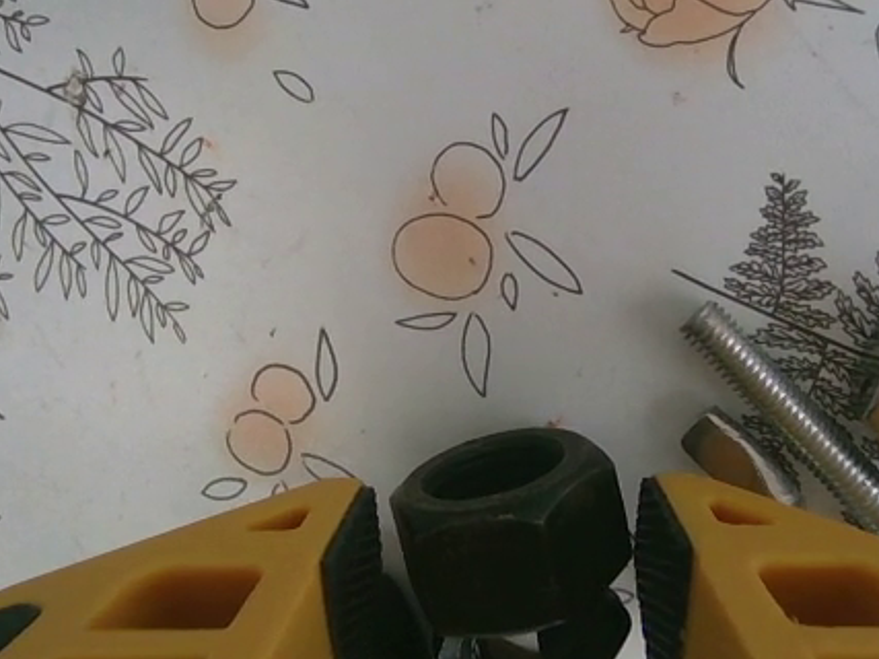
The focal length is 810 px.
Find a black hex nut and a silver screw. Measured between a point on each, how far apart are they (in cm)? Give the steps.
Black hex nut: pixel (513, 532), depth ≈ 8.2 cm
Silver screw: pixel (842, 468), depth ≈ 8.9 cm
Difference across the image ≈ 3.7 cm
Depth difference = 8.9 − 8.2 = 0.7 cm
Total distance = √(difference across the image² + depth difference²) = √(3.7² + 0.7²) = 3.8 cm
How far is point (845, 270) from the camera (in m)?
0.09
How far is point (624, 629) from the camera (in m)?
0.10
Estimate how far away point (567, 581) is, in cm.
8.4
